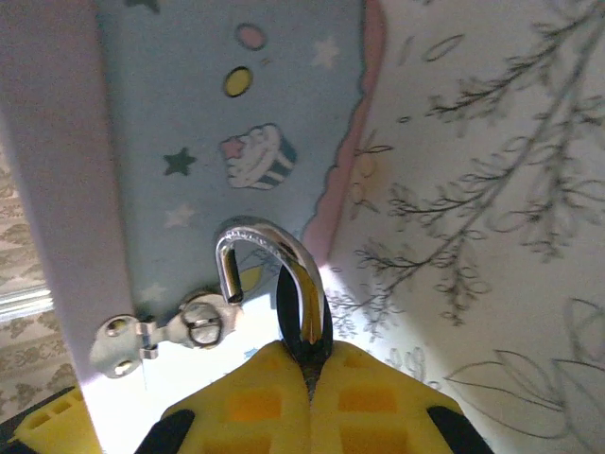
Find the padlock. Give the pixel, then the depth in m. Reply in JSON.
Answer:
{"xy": [301, 312], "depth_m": 0.087}

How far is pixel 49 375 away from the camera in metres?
0.727

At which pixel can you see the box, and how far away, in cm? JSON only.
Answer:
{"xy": [189, 113], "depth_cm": 7.0}

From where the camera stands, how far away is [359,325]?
0.114 metres

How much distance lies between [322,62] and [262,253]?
0.052 meters

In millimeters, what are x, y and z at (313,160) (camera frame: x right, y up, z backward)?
(2, 17, -93)

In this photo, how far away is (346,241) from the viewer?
0.366 ft

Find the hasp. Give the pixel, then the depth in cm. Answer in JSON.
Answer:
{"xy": [161, 331], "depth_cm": 9.9}

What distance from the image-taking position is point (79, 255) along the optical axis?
7.3 centimetres

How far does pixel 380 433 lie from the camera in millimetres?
59

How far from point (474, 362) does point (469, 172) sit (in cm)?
4.1

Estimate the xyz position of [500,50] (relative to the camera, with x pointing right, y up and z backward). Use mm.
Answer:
(34, 30, -63)

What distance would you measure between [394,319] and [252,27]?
77 millimetres

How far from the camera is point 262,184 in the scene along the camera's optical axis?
89 mm

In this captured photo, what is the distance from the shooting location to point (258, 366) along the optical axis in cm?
7.9

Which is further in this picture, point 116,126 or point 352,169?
point 352,169

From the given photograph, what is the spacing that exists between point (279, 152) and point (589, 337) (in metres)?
0.069

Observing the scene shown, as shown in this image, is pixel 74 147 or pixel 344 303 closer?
pixel 74 147

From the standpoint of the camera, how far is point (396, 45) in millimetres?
82

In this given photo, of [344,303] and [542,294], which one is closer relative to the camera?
[542,294]
